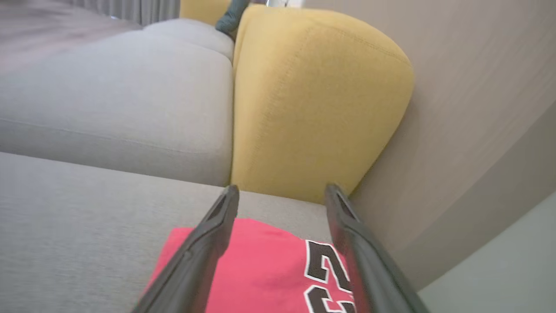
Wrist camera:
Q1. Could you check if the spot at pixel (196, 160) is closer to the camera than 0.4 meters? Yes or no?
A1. no

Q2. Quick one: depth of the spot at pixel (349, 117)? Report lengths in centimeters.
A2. 41.1 centimeters

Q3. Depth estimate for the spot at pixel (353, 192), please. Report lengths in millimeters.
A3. 590 millimeters

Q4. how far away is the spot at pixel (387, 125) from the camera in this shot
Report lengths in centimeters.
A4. 43.5 centimeters

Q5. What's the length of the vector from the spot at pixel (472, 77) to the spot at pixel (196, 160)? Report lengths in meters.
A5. 0.559 meters

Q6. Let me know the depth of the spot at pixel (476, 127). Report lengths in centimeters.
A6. 33.8 centimeters

